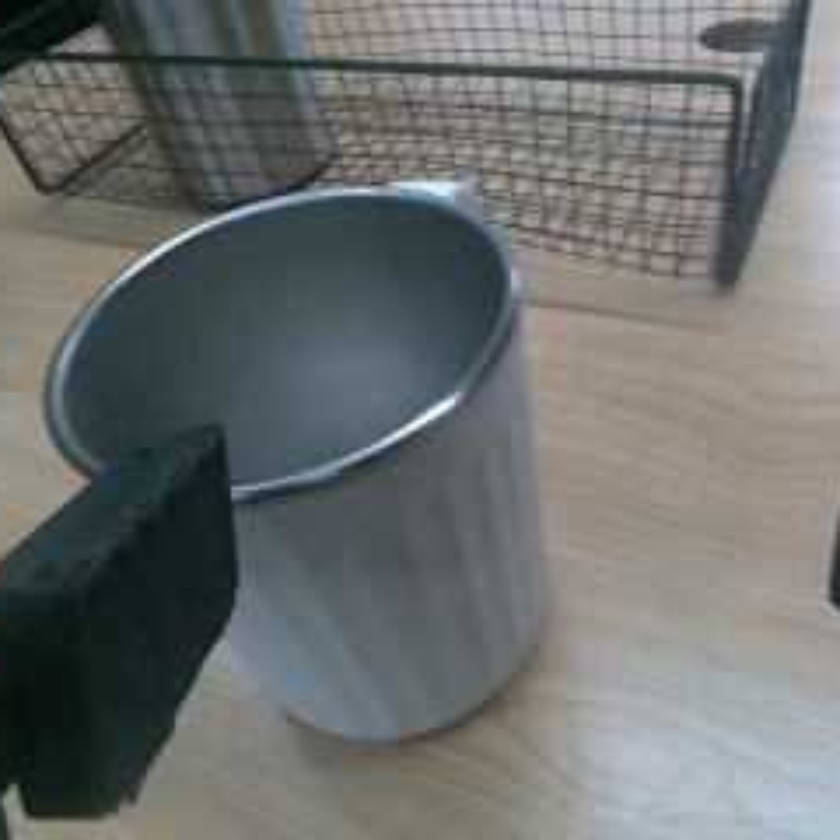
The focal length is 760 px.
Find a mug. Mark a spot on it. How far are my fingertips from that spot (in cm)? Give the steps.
Where the fingertips would meet: pixel (527, 463), depth ~ 11.2 cm
Mug: pixel (330, 474), depth ~ 10.8 cm
Ahead = object depth - fingertip depth = 10.8 - 11.2 = -0.4 cm
Right of the fingertips ~ -2.8 cm
Down from the fingertips ~ 0.1 cm
Total distance = sqrt(ahead**2 + right**2 + down**2) = sqrt((-0.4)**2 + (-2.8)**2 + 0.1**2) = 2.8 cm
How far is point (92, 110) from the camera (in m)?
0.512
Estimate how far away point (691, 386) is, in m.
0.251
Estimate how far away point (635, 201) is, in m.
0.329
